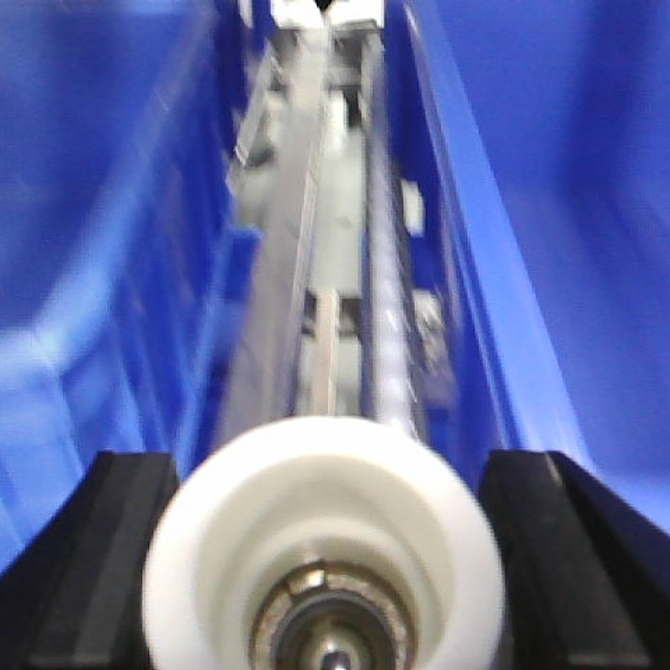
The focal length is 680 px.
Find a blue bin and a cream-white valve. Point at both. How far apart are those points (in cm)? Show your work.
Blue bin: at (584, 143), depth ≈ 56.7 cm
Cream-white valve: at (325, 545), depth ≈ 10.3 cm
Difference in the image plane ≈ 27.4 cm
Depth difference = 56.7 - 10.3 = 46.4 cm
Total distance = √(difference in the image plane² + depth difference²) = √(27.4² + 46.4²) = 53.9 cm
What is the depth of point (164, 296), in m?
0.370
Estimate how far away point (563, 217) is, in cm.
56.3
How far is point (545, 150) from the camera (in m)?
0.572
